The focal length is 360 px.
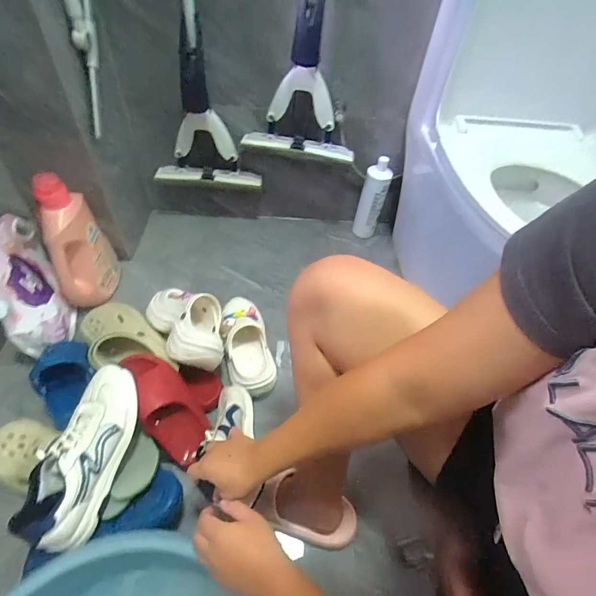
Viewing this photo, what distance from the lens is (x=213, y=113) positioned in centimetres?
95.1

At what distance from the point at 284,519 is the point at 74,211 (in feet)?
2.533

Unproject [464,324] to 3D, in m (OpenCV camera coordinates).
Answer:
(0.145, 0.023, 0.311)

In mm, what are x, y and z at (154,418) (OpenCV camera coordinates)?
(-266, 221, 657)

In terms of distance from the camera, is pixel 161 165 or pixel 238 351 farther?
pixel 161 165

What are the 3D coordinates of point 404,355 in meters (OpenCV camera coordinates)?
(0.098, 0.053, 0.329)

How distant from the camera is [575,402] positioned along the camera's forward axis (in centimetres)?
23.6

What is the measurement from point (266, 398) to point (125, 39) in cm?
90.7

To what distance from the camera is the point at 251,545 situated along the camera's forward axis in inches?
15.80

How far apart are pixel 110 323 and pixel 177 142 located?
1.865 feet

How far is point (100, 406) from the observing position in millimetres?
595

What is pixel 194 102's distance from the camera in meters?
0.935

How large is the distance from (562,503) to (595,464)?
49mm

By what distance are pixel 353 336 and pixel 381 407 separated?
119mm

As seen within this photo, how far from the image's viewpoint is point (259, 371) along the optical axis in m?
0.772

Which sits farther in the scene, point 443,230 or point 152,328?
point 443,230

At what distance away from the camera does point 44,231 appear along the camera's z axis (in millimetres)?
797

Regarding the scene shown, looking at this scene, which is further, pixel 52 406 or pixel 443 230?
pixel 443 230

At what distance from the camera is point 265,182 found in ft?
3.607

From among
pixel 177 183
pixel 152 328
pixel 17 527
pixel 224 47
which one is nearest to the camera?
pixel 17 527

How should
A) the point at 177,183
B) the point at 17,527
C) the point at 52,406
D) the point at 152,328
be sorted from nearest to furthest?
the point at 17,527 → the point at 52,406 → the point at 152,328 → the point at 177,183

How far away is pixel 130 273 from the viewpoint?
1.023 meters

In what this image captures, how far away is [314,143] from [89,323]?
733mm
